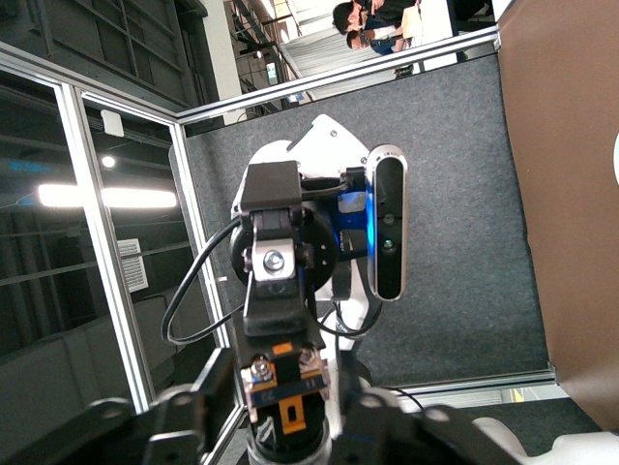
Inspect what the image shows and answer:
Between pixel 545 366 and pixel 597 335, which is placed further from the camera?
pixel 545 366

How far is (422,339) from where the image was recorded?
56.94 inches

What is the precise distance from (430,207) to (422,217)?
47 millimetres

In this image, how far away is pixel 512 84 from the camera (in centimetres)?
117.9

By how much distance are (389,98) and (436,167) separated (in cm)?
30.8

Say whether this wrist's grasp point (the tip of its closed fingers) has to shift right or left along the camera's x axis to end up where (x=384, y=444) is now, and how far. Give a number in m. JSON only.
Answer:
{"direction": "right", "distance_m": 0.029}

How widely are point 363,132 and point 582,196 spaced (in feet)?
2.477

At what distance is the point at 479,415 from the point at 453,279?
1.547ft

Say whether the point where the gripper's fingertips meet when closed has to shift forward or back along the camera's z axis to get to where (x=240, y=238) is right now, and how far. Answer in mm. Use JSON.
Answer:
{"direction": "forward", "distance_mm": 38}

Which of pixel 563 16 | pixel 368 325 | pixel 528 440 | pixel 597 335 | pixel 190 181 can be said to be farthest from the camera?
pixel 190 181

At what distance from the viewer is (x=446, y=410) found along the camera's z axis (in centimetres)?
10.7

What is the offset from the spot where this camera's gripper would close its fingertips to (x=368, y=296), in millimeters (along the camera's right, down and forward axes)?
(66, 2, 208)

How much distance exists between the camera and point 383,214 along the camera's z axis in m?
0.219

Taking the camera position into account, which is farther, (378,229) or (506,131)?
(506,131)

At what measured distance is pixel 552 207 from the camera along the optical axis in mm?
1060

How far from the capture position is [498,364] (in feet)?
4.536

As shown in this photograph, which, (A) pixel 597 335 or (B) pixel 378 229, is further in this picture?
(A) pixel 597 335

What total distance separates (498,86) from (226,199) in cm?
110.0

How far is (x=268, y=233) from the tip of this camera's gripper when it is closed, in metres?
0.061

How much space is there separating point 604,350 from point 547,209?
401 millimetres

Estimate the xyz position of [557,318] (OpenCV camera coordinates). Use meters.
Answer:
(0.778, 0.265, 1.175)

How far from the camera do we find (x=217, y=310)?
152.8 centimetres

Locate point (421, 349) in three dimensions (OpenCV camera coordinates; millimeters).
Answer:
(425, 446, 1450)

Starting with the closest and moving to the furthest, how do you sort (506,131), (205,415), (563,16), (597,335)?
(205,415) → (563,16) → (597,335) → (506,131)

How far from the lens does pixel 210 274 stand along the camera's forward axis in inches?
59.69

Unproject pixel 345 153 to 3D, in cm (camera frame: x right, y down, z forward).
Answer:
(2.5, -6.0, 27.8)

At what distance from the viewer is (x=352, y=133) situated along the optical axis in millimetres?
1425
